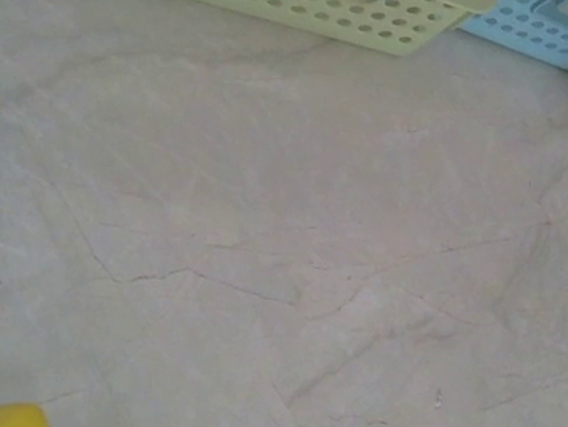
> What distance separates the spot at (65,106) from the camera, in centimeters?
The spot at (65,106) sits about 30.8 cm away.
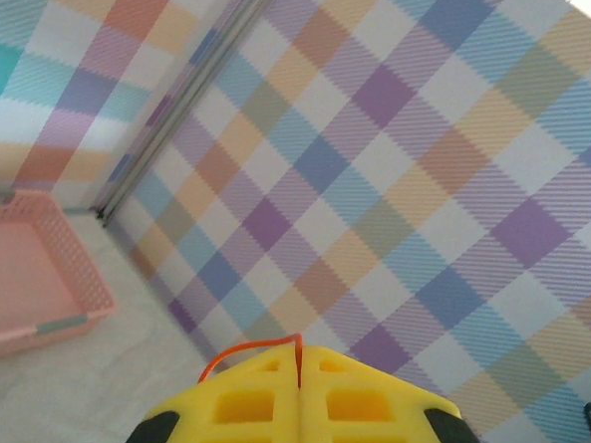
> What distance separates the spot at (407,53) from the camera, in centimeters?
The spot at (407,53) sits about 70.2 cm away.
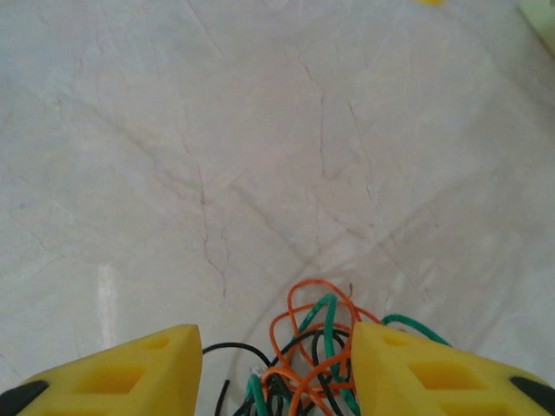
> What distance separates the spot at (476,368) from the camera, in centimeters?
The spot at (476,368) sits about 6.6 cm away.
